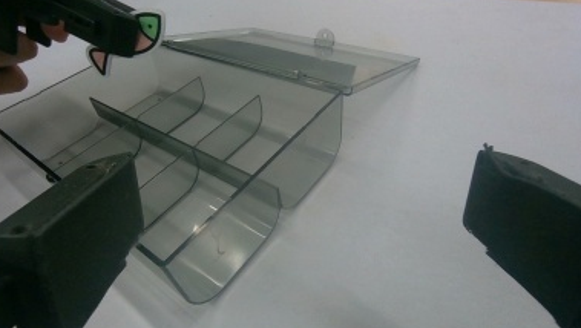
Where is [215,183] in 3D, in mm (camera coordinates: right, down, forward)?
(-44, 11, 195)

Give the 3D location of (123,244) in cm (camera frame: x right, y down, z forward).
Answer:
(-3.9, 1.9, 7.7)

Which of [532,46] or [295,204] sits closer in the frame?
[295,204]

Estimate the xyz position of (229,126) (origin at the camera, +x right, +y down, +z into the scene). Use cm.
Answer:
(-3.8, -2.3, 20.6)

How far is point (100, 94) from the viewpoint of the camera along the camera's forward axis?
0.245 m

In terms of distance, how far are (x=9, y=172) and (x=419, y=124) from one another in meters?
0.285

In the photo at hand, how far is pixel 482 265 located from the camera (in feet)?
0.484

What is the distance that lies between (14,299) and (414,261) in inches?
5.63

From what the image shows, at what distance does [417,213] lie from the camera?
17.0cm

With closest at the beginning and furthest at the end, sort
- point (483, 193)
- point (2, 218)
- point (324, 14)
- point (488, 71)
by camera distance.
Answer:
point (483, 193), point (2, 218), point (488, 71), point (324, 14)

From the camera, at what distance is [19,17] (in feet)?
0.569

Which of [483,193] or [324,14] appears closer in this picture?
[483,193]

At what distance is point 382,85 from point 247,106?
110 mm

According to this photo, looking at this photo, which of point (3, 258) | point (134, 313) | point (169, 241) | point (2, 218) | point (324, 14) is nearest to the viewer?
point (3, 258)

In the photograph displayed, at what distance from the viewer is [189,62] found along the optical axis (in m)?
0.242

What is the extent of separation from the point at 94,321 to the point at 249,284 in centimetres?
7.1

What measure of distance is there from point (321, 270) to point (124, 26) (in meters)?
0.164

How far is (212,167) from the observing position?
0.189 meters

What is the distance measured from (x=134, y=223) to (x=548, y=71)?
29.4 centimetres

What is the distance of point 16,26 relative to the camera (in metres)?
0.176

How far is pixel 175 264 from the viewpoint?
0.115 metres

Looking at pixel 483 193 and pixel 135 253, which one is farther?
pixel 135 253

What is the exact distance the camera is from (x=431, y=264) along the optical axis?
0.150 meters
